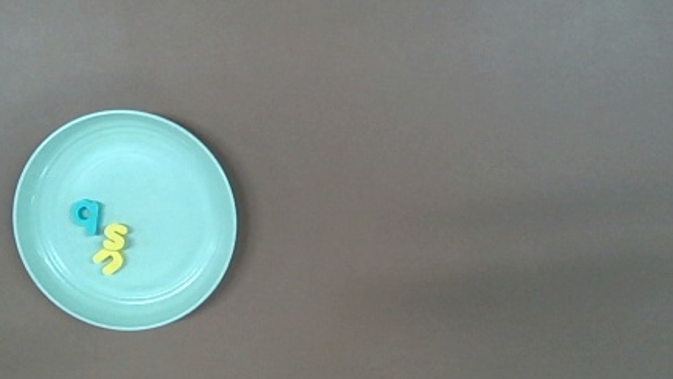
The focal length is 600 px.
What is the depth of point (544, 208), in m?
0.548
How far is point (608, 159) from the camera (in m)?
0.541
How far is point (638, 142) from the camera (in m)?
0.538
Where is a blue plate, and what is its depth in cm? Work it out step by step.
Pixel: (157, 182)
Edge pixels: (13, 220), (235, 220)
Size in the image = 235 - 13 = 222 px
Physical size ~ 19.7 cm
Depth = focal length * physical size / size in the image = 600 * 19.7 / 222 = 53.2 cm
